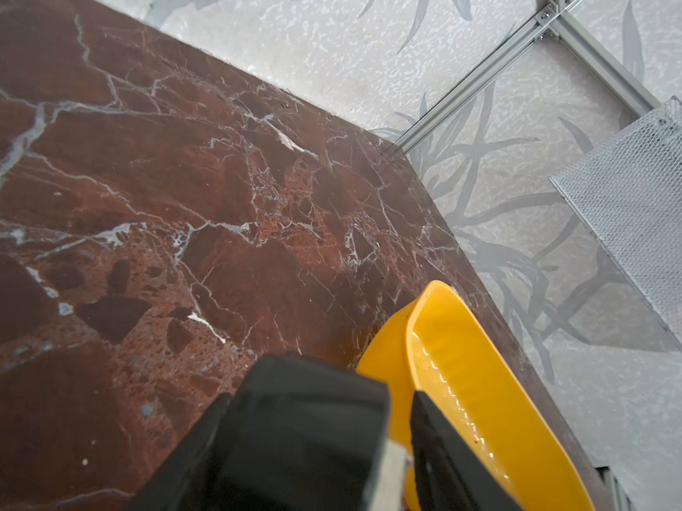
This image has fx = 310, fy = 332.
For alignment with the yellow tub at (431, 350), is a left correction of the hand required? No.
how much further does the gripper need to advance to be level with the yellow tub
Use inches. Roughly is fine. 7 inches.
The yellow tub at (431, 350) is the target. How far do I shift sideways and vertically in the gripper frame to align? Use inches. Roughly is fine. 5 inches right / 7 inches down.
